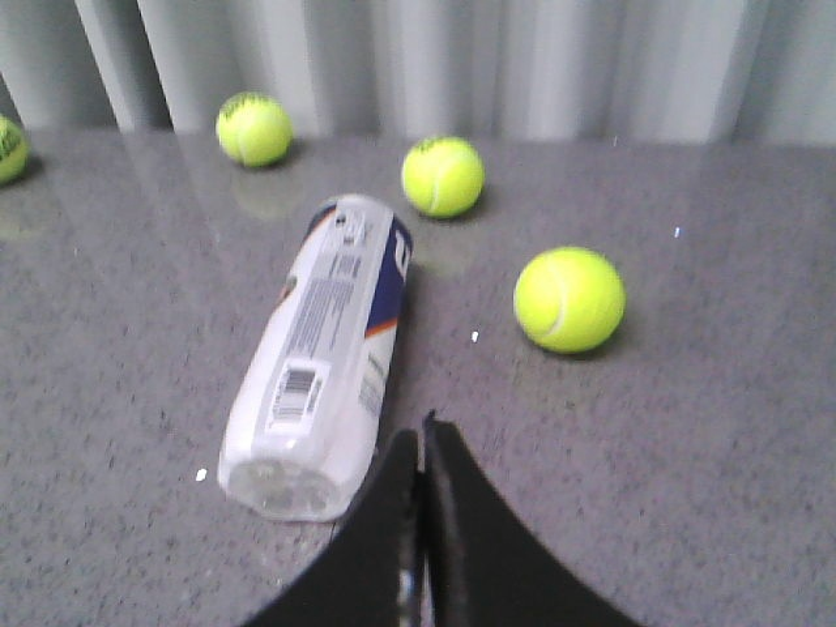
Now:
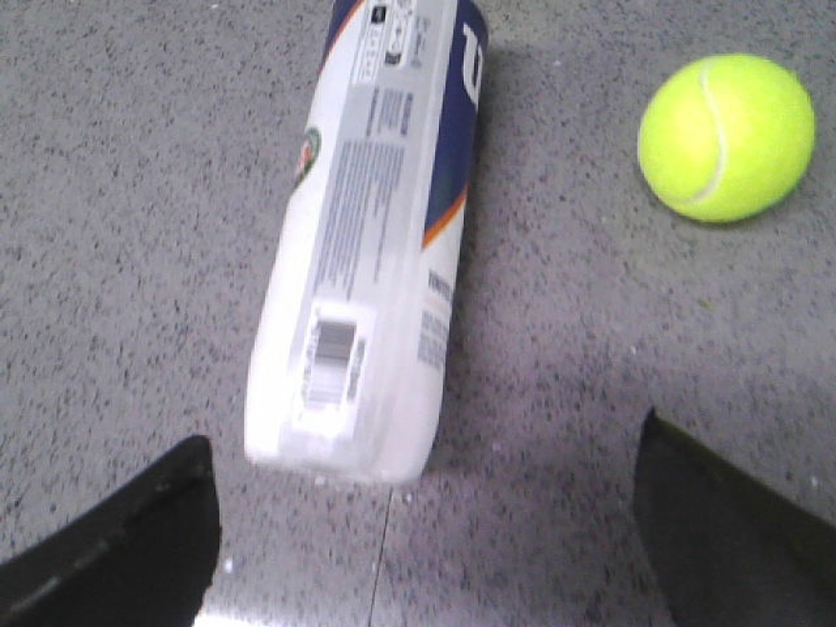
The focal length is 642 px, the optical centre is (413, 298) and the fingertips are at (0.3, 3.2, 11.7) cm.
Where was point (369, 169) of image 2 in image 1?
[330, 292]
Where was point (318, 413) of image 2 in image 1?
[284, 422]
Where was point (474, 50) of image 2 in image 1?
[403, 248]
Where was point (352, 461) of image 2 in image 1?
[307, 455]
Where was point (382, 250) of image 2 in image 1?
[336, 333]
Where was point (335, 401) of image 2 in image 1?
[297, 413]
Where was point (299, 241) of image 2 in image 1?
[277, 330]
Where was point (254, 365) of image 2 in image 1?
[236, 403]
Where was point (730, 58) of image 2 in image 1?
[565, 248]
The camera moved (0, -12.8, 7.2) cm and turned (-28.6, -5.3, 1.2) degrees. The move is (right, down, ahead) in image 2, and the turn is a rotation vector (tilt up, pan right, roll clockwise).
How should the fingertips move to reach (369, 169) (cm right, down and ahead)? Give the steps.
Same point in image 1: (330, 292)
Lens distortion: small
Without the rotation = (330, 292) rotated by (28.6, 5.3, -1.2) degrees = (380, -57)
Disparity in y = -57 − 169 = -226 px
Pixels from centre = -57 − 298 = -355 px
Depth = (focal length × move down − pixels from centre × move ahead) / disparity = (642 × (-12.8) − (-355) × 7.2) / (-226) = (-8217.6 − (-2556)) / (-226) = -5661.6 / (-226) = 25.1 cm
Right of the camera = (x − centre x) × depth / focal length = (369 − 413) × 25.1 / 642 = -1.7 cm
Down from the camera = (y − centre y) × depth / focal length = (169 − 298) × 25.1 / 642 = -5.0 cm
From the fingertips = (right, down, depth) − fingertips = (-1.7, -5.0, 25.1) − (0.3, 3.2, 11.7) = (-2.0, -8.2, 13.4) cm
Between the fingers? no
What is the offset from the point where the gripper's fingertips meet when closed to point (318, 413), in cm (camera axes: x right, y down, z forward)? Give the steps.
Same point in image 1: (284, 422)
Lens distortion: small
Without the rotation = (284, 422) rotated by (28.6, 5.3, -1.2) degrees = (342, 96)
Disparity in y = 96 − 413 = -317 px
Pixels from centre = 96 − 298 = -202 px
Depth = (focal length × move down − pixels from centre × move ahead) / disparity = (642 × (-12.8) − (-202) × 7.2) / (-317) = (-8217.6 − (-1454.4)) / (-317) = -6763.2 / (-317) = 21.3 cm
Right of the camera = (x − centre x) × depth / focal length = (318 − 413) × 21.3 / 642 = -3.2 cm
Down from the camera = (y − centre y) × depth / focal length = (413 − 298) × 21.3 / 642 = 3.8 cm
From the fingertips = (right, down, depth) − fingertips = (-3.2, 3.8, 21.3) − (0.3, 3.2, 11.7) = (-3.5, 0.6, 9.6) cm
Between the fingers? no
